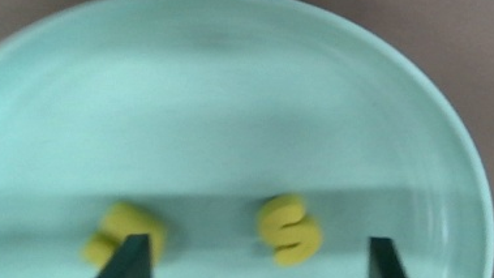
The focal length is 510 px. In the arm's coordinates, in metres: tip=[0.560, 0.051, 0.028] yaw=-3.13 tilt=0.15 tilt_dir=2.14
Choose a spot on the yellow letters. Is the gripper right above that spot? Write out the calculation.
Yellow letters: pixel (290, 227)
Going straight down, the gripper lands at: (261, 226)
Offset right in the picture ≈ 0.010 m
Offset up in the picture ≈ 0.000 m
Picture right, in the arm's axes = (cos(yaw), sin(yaw)) = (cos(-3.13), sin(-3.13)) = (-1.000, -0.012)
Picture up, in the arm's axes = (-sin(yaw), cos(yaw)) = (0.012, -1.000)
Move = offset right × picture right + offset up × picture up = 0.010 × (-1.000, -0.012) + 0.000 × (0.012, -1.000) = (-0.010, 0.000) m
Target = tip + move = (0.560, 0.051) + (-0.010, 0.000) = (0.550, 0.051) m
Distance to move = √((-0.010)² + 0.000²) = 0.010 m
Lined up (within 0.02 m)? 0.010 < 0.02, so yes
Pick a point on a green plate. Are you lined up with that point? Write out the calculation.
Green plate: pixel (18, 101)
Going straight down, the gripper lands at: (261, 226)
Offset right in the picture ≈ -0.077 m
Offset up in the picture ≈ 0.052 m
Picture right, in the arm's axes = (cos(yaw), sin(yaw)) = (cos(-3.13), sin(-3.13)) = (-1.000, -0.012)
Picture up, in the arm's axes = (-sin(yaw), cos(yaw)) = (0.012, -1.000)
Move = offset right × picture right + offset up × picture up = -0.077 × (-1.000, -0.012) + 0.052 × (0.012, -1.000) = (0.078, -0.051) m
Target = tip + move = (0.560, 0.051) + (0.078, -0.051) = (0.638, 0.000) m
Distance to move = √(0.078² + (-0.051)²) = 0.093 m
Lined up (within 0.02 m)? 0.093 ≥ 0.02, so no
